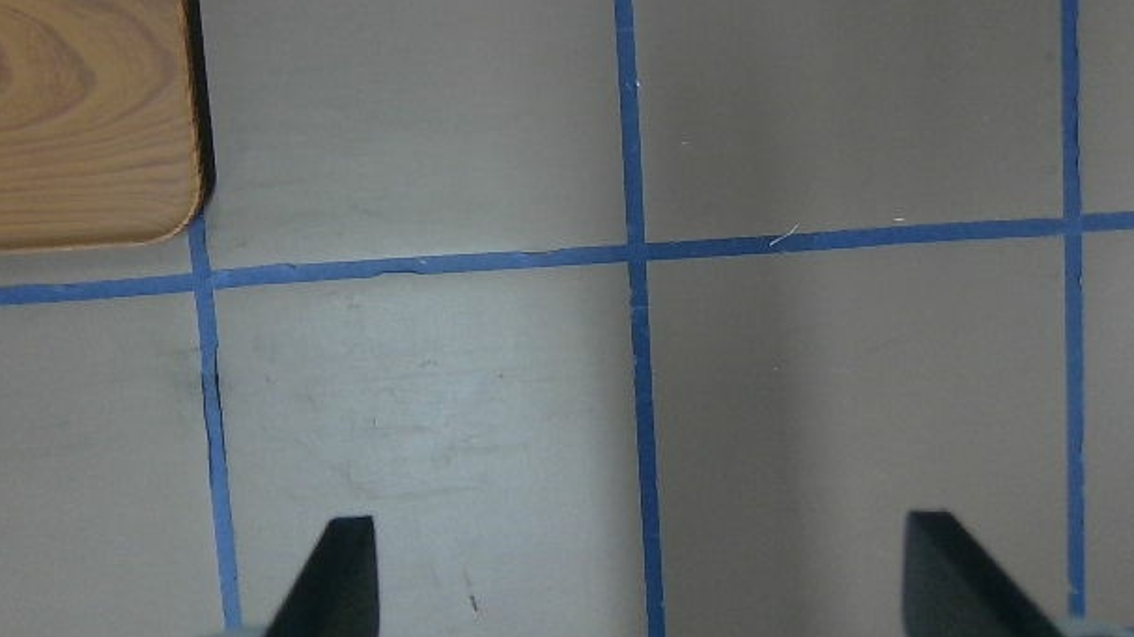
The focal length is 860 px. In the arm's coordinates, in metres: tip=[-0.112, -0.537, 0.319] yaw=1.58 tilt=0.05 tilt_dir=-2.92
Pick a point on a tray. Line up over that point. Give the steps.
Tray: pixel (68, 36)
Going straight down, the gripper lands at: (596, 292)
Gap right in the image ≈ -0.286 m
Gap up in the image ≈ 0.143 m
Image right, in the arm's axes = (cos(yaw), sin(yaw)) = (cos(1.58), sin(1.58)) = (-0.009, 1.000)
Image up, in the arm's axes = (-sin(yaw), cos(yaw)) = (-1.000, -0.009)
Move = gap right × image right + gap up × image up = -0.286 × (-0.009, 1.000) + 0.143 × (-1.000, -0.009) = (-0.140, -0.287) m
Goal = tip + move = (-0.112, -0.537) + (-0.140, -0.287) = (-0.252, -0.824) m
Length of the move = √((-0.140)² + (-0.287)²) = 0.319 m
Lined up already (within 0.02 m)? 0.319 ≥ 0.02, so no
